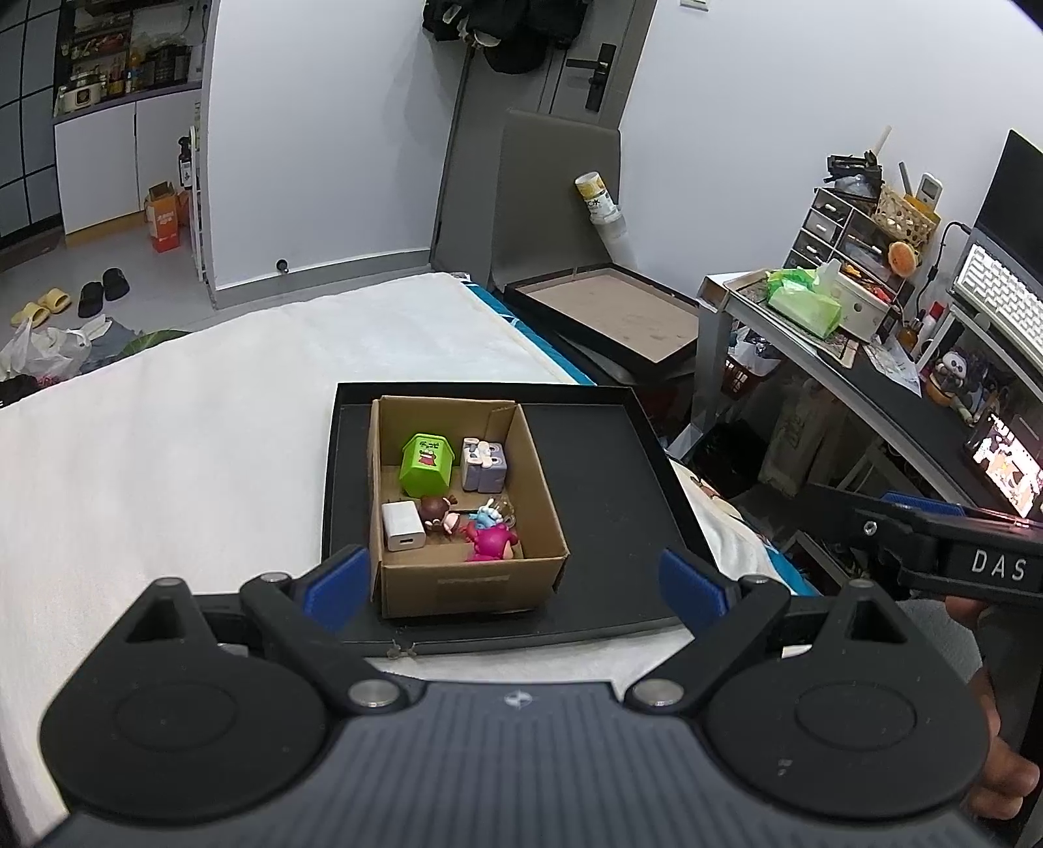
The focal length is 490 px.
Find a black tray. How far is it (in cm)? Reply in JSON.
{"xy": [600, 470], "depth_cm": 62.2}
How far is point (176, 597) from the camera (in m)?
0.07
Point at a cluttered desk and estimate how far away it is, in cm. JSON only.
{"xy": [848, 340], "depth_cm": 58.6}
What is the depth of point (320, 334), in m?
0.72
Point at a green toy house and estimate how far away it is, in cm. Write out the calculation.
Pixel: (427, 464)
Edge pixels: (421, 498), (430, 434)
Span in pixels = sqrt((430 - 421)^2 + (498 - 434)^2) = 65 px
Actual span ≈ 6.9 cm
Depth = focal length * actual span / span in pixels = 490 * 6.9 / 65 = 52.0 cm
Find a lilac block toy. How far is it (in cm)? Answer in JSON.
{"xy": [484, 464], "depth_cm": 52.2}
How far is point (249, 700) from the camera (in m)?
0.05
